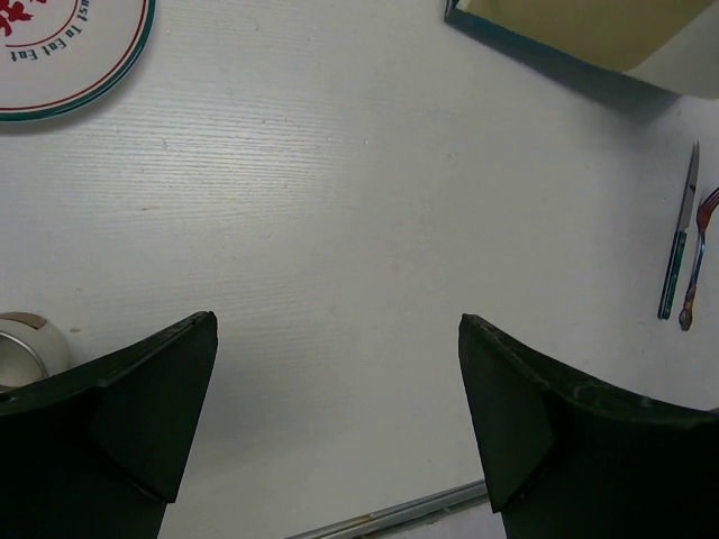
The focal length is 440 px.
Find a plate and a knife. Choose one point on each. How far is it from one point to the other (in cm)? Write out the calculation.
Plate: at (65, 49), depth ≈ 30.5 cm
Knife: at (692, 176), depth ≈ 57.0 cm
Gap across the image ≈ 64.7 cm
Depth gap = 57.0 − 30.5 = 26.5 cm
Straight-line distance = √(gap across the image² + depth gap²) = √(64.7² + 26.5²) = 69.9 cm
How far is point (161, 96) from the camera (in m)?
0.33
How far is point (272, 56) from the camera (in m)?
0.36
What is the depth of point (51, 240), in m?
0.31
